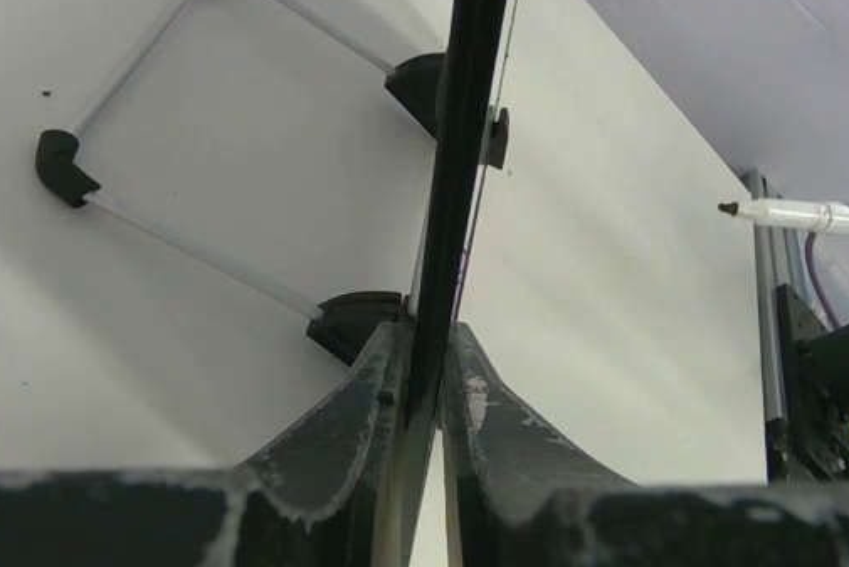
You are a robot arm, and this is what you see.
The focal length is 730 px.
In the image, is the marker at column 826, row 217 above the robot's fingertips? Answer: yes
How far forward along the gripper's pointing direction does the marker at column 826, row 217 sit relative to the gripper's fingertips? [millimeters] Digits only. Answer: 60
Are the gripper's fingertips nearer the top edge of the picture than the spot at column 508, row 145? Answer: no
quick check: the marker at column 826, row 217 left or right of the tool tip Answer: right
